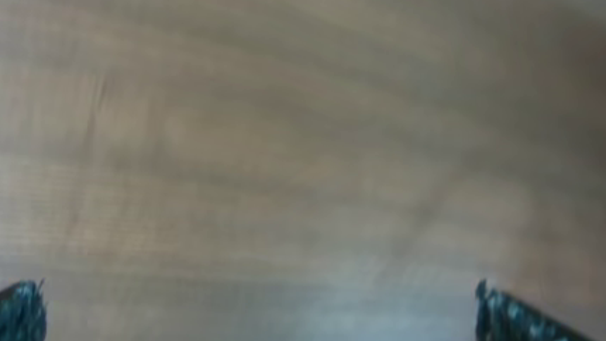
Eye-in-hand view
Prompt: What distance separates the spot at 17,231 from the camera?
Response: That's 0.194 meters.

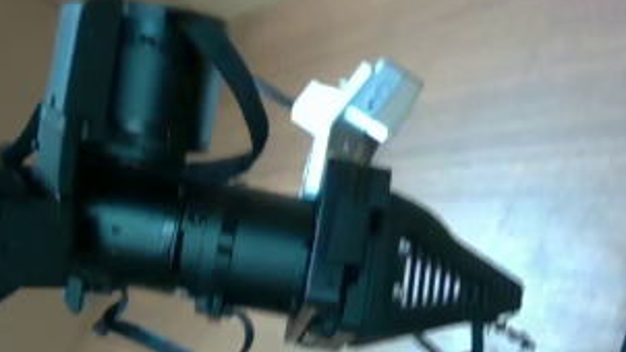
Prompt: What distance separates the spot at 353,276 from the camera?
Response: That's 0.284 meters.

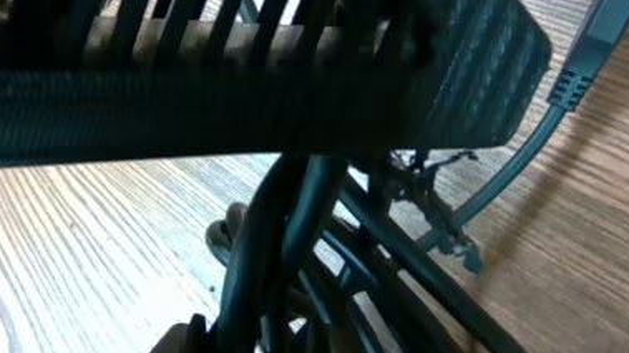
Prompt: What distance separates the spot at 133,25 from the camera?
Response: That's 0.054 meters.

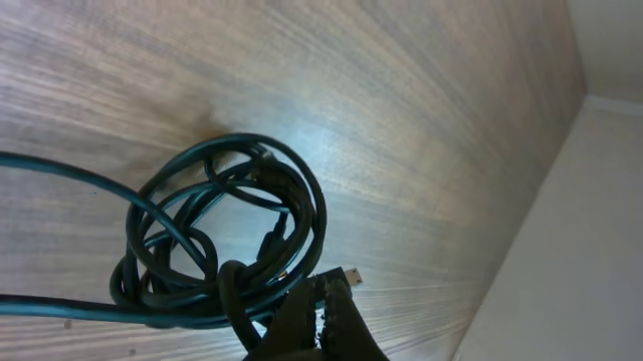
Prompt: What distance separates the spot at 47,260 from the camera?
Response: That's 0.189 meters.

